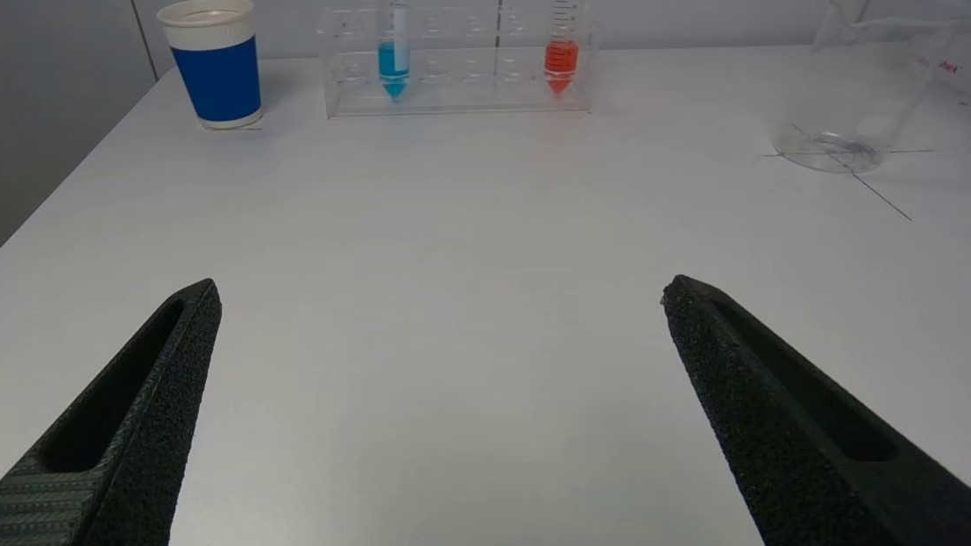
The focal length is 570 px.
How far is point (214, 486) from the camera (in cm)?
23.8
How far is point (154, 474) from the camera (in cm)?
8.5
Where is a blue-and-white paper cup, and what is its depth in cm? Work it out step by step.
Location: (224, 95)
Edge pixels: (178, 67), (256, 60)
Size in the image = sqrt((256 - 178)^2 + (67 - 60)^2) = 78 px
True size ≈ 6.4 cm
Distance from the camera = focal length * true size / size in the image = 570 * 6.4 / 78 = 46.8 cm
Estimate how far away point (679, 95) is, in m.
0.53
